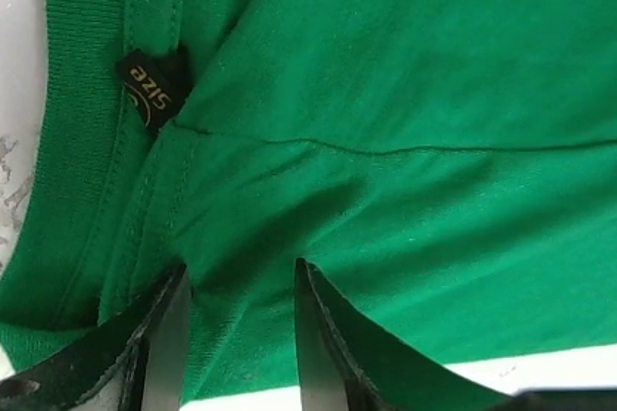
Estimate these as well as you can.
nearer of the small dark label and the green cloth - the small dark label
